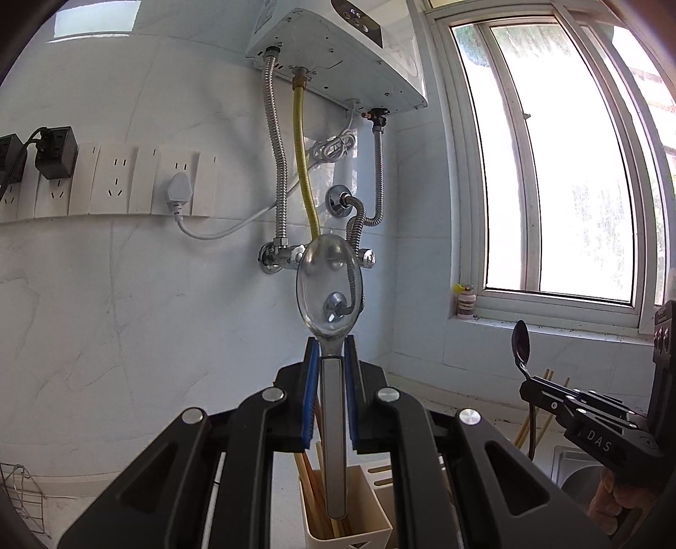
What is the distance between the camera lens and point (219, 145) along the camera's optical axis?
11.98 inches

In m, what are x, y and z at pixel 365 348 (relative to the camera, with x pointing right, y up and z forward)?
(0.073, -0.152, 0.593)

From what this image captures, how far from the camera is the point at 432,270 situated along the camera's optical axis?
585mm

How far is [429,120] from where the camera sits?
542 millimetres

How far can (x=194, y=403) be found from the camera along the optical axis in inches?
12.31

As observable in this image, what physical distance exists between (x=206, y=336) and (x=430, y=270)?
49.4cm

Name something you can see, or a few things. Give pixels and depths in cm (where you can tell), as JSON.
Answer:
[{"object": "holder", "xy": [372, 527]}, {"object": "metal spoon", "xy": [331, 287], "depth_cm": 13.6}]

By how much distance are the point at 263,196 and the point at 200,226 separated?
0.362ft

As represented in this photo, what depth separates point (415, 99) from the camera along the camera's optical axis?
0.395 meters

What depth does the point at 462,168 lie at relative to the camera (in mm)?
561

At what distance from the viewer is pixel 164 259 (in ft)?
0.908

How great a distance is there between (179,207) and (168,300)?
0.391 ft

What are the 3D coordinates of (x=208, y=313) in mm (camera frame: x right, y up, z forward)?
(-173, -42, 328)

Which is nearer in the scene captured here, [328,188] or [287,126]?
[287,126]

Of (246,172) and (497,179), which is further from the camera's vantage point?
(497,179)

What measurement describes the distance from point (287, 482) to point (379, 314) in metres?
0.427

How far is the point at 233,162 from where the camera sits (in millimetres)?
325
